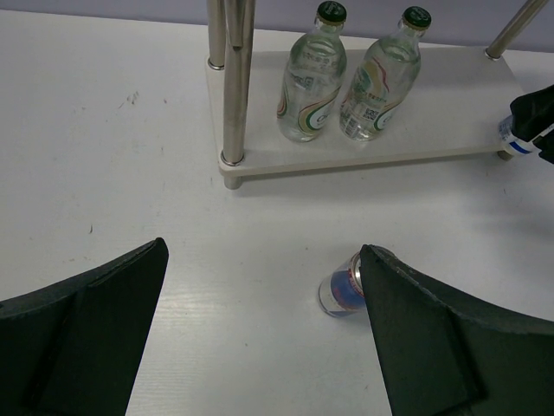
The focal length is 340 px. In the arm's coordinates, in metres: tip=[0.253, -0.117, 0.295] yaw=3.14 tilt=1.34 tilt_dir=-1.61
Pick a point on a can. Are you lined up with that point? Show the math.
Can: pixel (341, 292)
Going straight down, the gripper lands at: (233, 327)
Error right in the image ≈ 0.103 m
Error up in the image ≈ 0.027 m
Image right, in the arm's axes = (cos(yaw), sin(yaw)) = (cos(3.14), sin(3.14)) = (-1.000, 0.002)
Image up, in the arm's axes = (-sin(yaw), cos(yaw)) = (-0.002, -1.000)
Move = error right * image right + error up * image up = 0.103 * (-1.000, 0.002) + 0.027 * (-0.002, -1.000) = (-0.103, -0.027) m
Target = tip + move = (0.253, -0.117) + (-0.103, -0.027) = (0.150, -0.144) m
Length of the move = sqrt((-0.103)^2 + (-0.027)^2) = 0.106 m
Lined up (within 0.02 m)? 0.106 >= 0.02, so no
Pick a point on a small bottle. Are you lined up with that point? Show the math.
Small bottle: pixel (316, 65)
Going straight down, the gripper lands at: (233, 327)
Error right in the image ≈ 0.059 m
Error up in the image ≈ 0.231 m
Image right, in the arm's axes = (cos(yaw), sin(yaw)) = (cos(3.14), sin(3.14)) = (-1.000, 0.002)
Image up, in the arm's axes = (-sin(yaw), cos(yaw)) = (-0.002, -1.000)
Move = error right * image right + error up * image up = 0.059 * (-1.000, 0.002) + 0.231 * (-0.002, -1.000) = (-0.059, -0.231) m
Target = tip + move = (0.253, -0.117) + (-0.059, -0.231) = (0.194, -0.348) m
Length of the move = sqrt((-0.059)^2 + (-0.231)^2) = 0.238 m
Lined up (within 0.02 m)? 0.238 >= 0.02, so no
